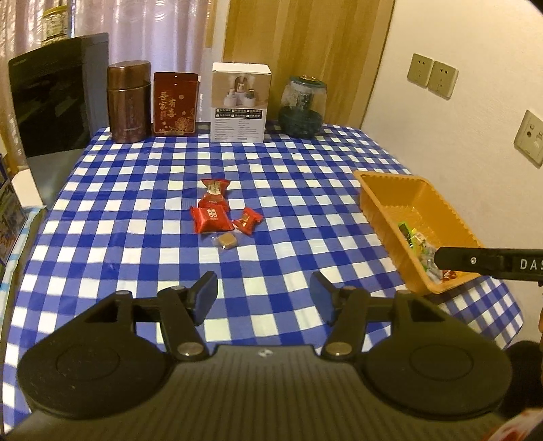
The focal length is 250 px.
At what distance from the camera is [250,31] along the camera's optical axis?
0.536 m

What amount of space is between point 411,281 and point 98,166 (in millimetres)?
619

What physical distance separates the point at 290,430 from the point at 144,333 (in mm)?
259

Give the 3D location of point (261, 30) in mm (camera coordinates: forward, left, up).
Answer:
(539, 6, 487)

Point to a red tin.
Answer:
(174, 103)

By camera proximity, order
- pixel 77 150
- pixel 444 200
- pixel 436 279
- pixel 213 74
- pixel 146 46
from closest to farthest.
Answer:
pixel 436 279 → pixel 444 200 → pixel 213 74 → pixel 77 150 → pixel 146 46

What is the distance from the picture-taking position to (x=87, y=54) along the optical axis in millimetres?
509

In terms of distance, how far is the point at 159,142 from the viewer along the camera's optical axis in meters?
0.557

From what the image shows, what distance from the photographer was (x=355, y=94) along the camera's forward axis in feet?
2.421

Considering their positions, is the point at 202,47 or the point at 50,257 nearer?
the point at 50,257

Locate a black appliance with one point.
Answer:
[51,101]

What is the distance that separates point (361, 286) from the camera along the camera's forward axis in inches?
12.99

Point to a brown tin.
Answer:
(129,101)

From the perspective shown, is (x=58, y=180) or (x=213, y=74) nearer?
(x=213, y=74)

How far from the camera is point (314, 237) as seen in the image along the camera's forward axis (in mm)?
395

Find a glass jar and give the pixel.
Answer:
[302, 107]

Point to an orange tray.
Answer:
(384, 199)

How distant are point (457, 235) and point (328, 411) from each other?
1.656 feet

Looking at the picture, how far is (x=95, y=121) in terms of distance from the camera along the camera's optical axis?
66.3cm

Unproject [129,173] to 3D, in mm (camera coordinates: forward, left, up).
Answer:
(453, 268, 83)

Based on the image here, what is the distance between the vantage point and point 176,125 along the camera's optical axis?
57.1cm

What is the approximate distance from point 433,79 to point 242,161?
556 millimetres

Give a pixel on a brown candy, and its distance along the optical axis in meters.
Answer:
[226,240], 0.354 meters
